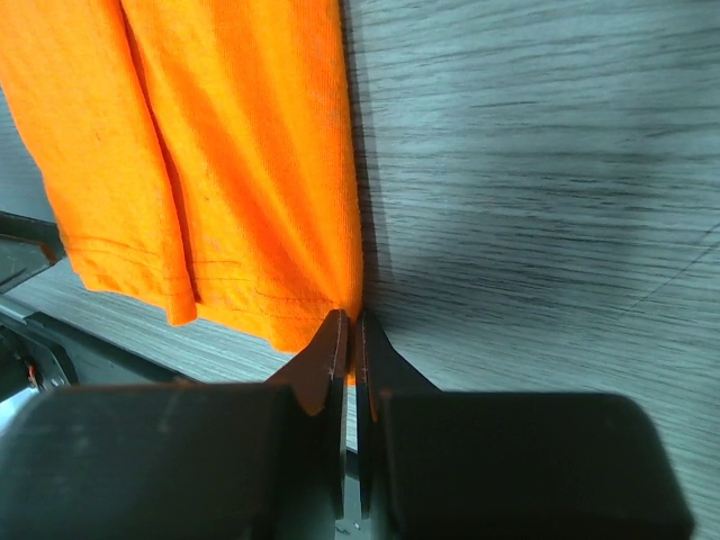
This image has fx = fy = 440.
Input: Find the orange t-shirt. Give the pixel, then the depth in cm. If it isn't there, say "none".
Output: (226,147), 14 cm
